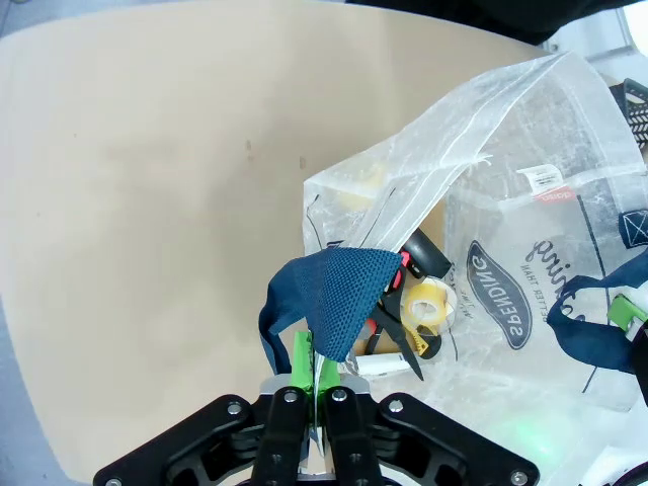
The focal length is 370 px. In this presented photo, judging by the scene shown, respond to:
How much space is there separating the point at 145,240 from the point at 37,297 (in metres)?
0.152

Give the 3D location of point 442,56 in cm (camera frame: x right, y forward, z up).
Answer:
(16.8, 41.8, 25.7)

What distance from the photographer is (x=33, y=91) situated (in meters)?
0.305

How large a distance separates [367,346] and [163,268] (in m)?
0.235

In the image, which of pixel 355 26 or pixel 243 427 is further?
pixel 355 26

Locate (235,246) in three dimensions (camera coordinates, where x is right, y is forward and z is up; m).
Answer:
(-0.085, 0.384, 0.005)

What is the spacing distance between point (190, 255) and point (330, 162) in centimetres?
18.3

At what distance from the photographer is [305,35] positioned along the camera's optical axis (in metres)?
0.379

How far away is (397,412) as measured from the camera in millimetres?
97

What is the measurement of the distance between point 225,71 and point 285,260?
0.725ft

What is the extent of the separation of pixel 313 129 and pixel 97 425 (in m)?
0.438

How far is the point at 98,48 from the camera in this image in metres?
0.322

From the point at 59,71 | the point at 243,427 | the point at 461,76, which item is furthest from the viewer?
the point at 461,76

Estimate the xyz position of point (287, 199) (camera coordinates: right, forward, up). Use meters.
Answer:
(-0.031, 0.395, 0.055)

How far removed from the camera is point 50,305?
33.5 cm

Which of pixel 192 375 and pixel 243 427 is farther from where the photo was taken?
pixel 192 375

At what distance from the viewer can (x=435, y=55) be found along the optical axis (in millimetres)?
416

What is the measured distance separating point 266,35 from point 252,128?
11.4 cm

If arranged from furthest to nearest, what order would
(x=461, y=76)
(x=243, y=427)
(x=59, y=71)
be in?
1. (x=461, y=76)
2. (x=59, y=71)
3. (x=243, y=427)

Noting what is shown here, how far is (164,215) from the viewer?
1.189ft

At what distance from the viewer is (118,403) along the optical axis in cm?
36.3

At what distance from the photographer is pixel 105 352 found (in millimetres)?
355

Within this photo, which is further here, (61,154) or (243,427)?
(61,154)
